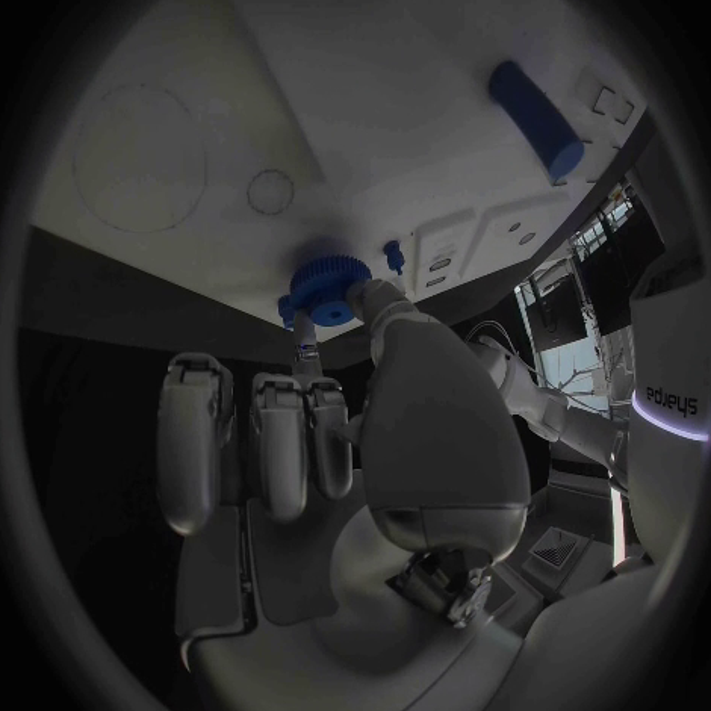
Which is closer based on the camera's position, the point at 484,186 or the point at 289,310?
the point at 484,186

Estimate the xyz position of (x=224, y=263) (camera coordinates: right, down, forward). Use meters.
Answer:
(-0.084, -0.047, 0.109)

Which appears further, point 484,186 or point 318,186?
point 484,186

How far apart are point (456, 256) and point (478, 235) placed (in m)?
0.03

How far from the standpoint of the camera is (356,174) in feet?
0.24

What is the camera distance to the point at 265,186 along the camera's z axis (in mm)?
77

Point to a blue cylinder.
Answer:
[536, 117]

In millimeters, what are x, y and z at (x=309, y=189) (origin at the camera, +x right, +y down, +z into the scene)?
(-23, -67, 88)

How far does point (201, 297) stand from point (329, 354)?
330 millimetres

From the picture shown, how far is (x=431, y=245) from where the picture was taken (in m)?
0.15

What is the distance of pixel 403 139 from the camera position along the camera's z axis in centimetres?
6.2

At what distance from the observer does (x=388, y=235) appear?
0.464ft

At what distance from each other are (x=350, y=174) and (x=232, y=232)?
0.07 metres

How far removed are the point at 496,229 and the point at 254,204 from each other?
0.20 m

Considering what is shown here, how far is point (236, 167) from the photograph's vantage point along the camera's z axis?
6.2 centimetres

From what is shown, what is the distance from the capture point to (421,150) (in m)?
0.07

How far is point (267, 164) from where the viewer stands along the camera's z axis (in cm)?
6.7

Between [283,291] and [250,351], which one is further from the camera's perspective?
[250,351]
